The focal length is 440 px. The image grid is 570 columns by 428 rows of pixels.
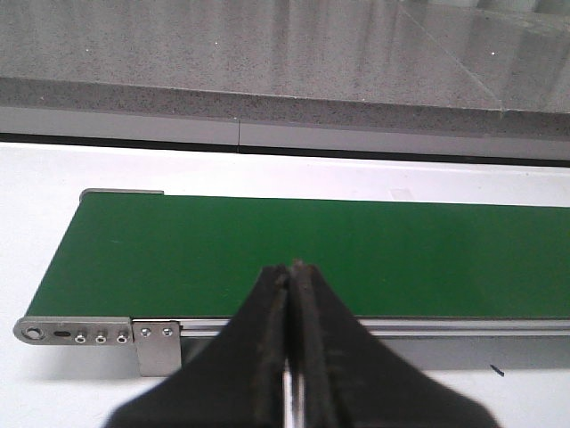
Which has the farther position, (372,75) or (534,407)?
(372,75)

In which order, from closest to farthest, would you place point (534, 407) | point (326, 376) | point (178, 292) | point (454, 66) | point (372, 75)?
1. point (326, 376)
2. point (178, 292)
3. point (534, 407)
4. point (372, 75)
5. point (454, 66)

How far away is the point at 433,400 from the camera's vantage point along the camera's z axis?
2.40 inches

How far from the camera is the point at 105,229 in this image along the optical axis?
39.4 centimetres

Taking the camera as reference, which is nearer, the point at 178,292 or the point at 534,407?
the point at 178,292

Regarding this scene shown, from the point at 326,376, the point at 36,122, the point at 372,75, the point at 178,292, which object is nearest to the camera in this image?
the point at 326,376

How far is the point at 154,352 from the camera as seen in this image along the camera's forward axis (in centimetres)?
34.1

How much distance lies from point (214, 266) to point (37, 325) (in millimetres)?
132

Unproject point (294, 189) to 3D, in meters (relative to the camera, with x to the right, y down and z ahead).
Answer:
(0.011, -0.006, 0.586)

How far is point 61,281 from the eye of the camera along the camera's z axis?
342 millimetres

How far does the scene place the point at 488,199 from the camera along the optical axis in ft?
2.008

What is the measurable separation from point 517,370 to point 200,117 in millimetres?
473

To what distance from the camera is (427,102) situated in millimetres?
617

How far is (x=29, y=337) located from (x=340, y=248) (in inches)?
10.06

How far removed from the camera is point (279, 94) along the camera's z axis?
1.948 ft

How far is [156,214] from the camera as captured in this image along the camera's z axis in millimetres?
417

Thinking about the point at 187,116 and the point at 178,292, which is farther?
the point at 187,116

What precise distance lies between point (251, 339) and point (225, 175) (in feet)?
1.722

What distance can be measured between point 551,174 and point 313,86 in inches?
15.57

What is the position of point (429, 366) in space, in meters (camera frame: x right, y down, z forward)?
(0.129, 0.154, 0.393)

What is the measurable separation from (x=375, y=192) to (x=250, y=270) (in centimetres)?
28.4

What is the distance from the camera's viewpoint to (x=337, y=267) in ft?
1.253

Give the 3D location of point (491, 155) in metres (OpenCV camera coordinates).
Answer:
(0.316, -0.059, 0.677)
